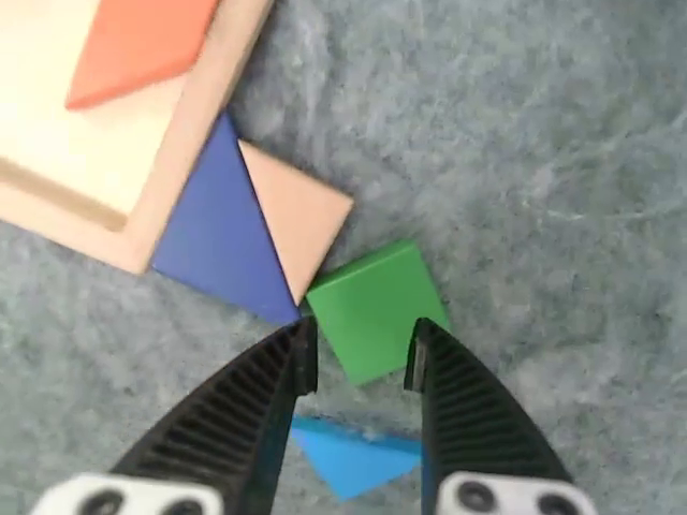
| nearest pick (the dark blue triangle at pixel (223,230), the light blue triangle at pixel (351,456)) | the dark blue triangle |
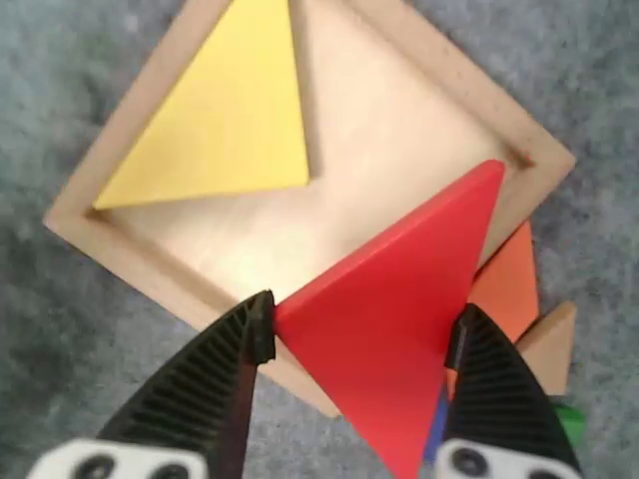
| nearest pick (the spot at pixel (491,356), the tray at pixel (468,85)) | the spot at pixel (491,356) |
